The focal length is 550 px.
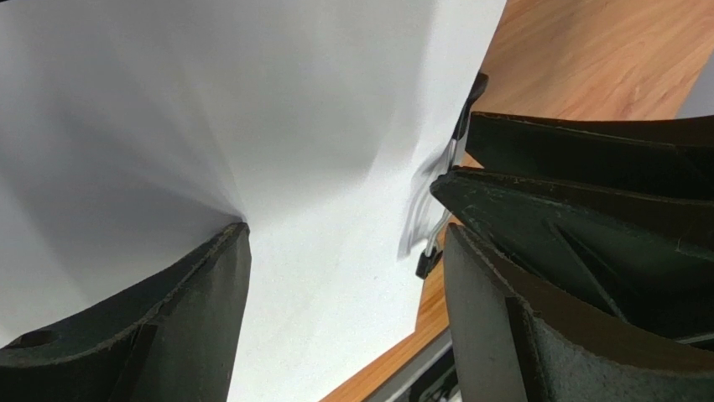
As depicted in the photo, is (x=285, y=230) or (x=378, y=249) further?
(x=378, y=249)

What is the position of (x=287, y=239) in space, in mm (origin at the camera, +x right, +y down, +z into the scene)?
(-21, 11, 164)

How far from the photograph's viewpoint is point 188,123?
11.2 cm

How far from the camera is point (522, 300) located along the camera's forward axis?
93 millimetres

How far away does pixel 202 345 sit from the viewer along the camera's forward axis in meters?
0.10

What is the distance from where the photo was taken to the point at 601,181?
184mm

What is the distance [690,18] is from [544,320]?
1.141 ft

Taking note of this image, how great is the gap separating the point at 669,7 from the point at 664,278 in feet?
0.68

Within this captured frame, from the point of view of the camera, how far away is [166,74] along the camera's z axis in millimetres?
101

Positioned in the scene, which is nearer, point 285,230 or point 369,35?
point 369,35

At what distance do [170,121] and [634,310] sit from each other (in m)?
0.15

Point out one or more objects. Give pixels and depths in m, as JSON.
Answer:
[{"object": "paper", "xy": [180, 86], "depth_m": 0.105}]

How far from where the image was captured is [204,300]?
0.10 metres

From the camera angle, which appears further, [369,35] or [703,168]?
[703,168]

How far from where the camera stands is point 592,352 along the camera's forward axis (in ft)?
0.23

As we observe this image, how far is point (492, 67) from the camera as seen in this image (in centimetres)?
19.7

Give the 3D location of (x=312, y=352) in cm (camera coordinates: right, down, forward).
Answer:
(-1.9, 6.3, 23.4)

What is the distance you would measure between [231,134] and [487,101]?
4.85 inches
